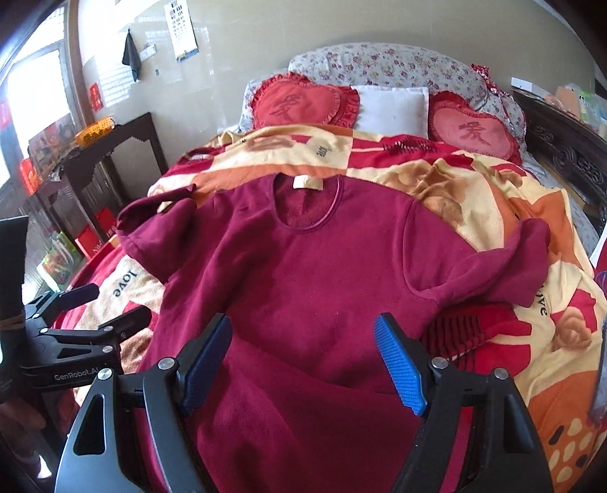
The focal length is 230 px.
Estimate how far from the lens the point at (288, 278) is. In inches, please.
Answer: 10.9 in
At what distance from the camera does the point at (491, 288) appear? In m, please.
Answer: 0.182 m
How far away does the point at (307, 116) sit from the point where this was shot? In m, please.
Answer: 0.711 m
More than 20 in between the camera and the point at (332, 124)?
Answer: yes
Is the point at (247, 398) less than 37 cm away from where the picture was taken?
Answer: yes
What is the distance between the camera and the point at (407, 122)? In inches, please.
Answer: 26.3 in
